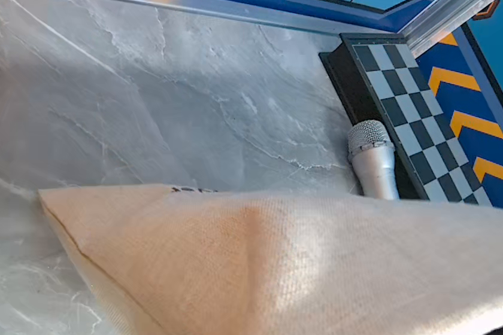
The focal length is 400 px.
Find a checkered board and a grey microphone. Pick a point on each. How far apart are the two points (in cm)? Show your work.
Checkered board: at (420, 124), depth: about 51.2 cm
Grey microphone: at (368, 139), depth: about 43.1 cm
Difference in the image plane: about 9.5 cm
Depth difference = 51.2 - 43.1 = 8.1 cm
Total distance = sqrt(difference in the image plane^2 + depth difference^2) = sqrt(9.5^2 + 8.1^2) = 12.5 cm
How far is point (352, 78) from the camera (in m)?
0.486
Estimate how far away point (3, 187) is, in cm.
25.0
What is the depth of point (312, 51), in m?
0.503
